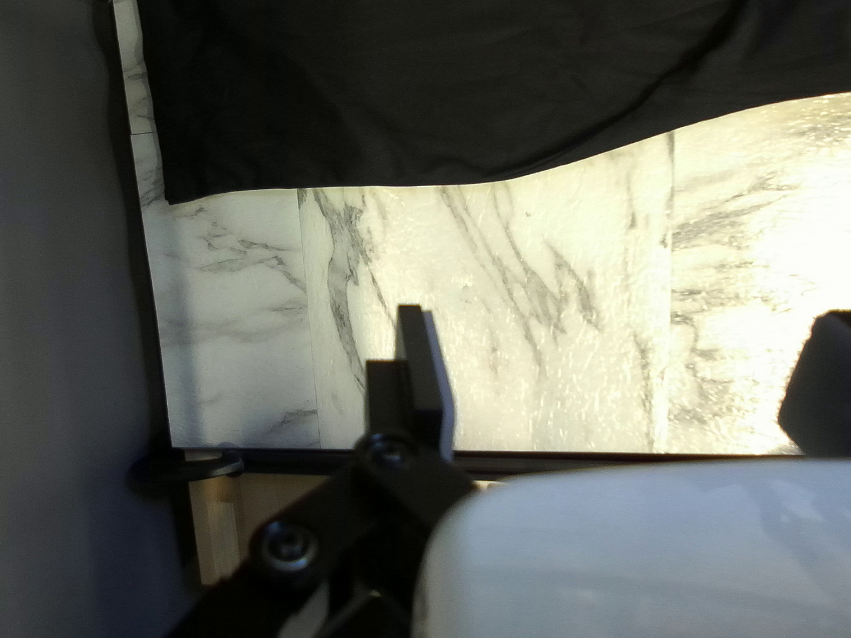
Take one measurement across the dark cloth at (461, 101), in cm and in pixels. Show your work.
Actual span ≈ 50.5 cm
Edge pixels: (153, 101), (778, 101)
Span in the image = 778 - 153 = 625 px
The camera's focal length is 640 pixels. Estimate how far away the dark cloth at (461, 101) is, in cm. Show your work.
Depth = focal length × actual span / span in the image = 640 × 50.5 / 625 = 51.7 cm
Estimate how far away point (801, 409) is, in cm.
14.2
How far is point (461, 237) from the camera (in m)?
0.545
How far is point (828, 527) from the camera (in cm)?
6.9
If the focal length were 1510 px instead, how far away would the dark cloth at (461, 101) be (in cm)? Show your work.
Depth = focal length × actual span / span in the image = 1510 × 50.5 / 625 = 122.0 cm
